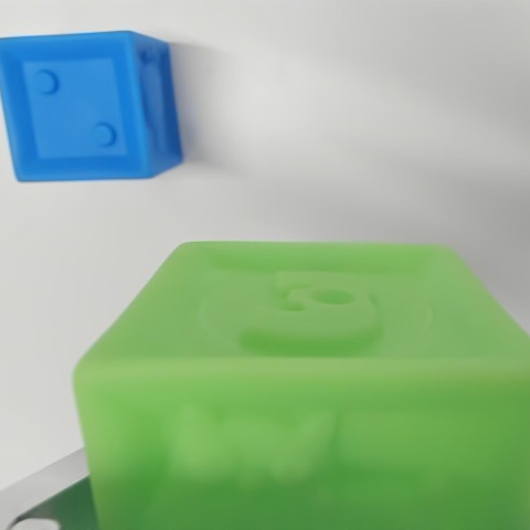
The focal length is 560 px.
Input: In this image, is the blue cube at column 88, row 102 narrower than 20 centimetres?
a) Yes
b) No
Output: a
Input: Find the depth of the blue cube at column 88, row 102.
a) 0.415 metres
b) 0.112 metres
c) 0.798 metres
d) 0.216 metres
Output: d
